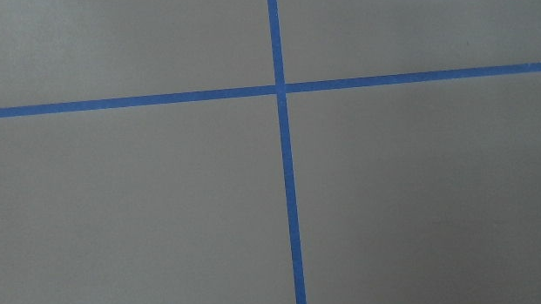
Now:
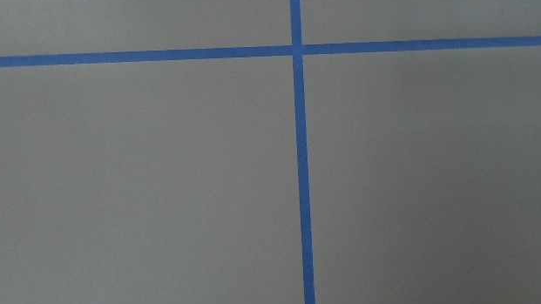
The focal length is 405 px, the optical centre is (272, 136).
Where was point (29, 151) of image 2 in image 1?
[33, 194]
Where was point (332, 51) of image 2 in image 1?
[313, 89]
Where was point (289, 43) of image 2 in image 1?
[273, 83]
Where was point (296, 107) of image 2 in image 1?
[282, 142]
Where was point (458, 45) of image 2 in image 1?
[430, 78]
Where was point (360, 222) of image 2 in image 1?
[347, 248]
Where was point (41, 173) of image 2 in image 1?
[45, 215]
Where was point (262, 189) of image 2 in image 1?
[253, 220]
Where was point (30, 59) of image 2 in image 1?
[33, 109]
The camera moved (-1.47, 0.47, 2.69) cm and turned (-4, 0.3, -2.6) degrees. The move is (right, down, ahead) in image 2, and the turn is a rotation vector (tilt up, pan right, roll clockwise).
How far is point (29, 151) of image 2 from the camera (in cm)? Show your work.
In image 1: (33, 194)
Lens distortion: small
Corrected for the turn = (33, 194) rotated by (4, -0.3, 2.6) degrees = (30, 155)
Parallax in y = 155 − 151 = 4 px, too small to triangulate
Estimated depth ≈ 38.1 cm
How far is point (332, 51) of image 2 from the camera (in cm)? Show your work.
In image 1: (313, 89)
Lens distortion: small
Corrected for the turn = (313, 89) rotated by (4, -0.3, 2.6) degrees = (314, 62)
Parallax in x = 314 − 332 = -18 px
Pixels from centre = 314 − 272 = 42 px
Depth = (focal length × move right − pixels from centre × move ahead) ÷ parallax = (405 × (-1.47) − 42 × 2.69) ÷ (-18) = (-595.35 − 112.98) ÷ (-18) = -708.33 ÷ (-18) = 39.4 cm
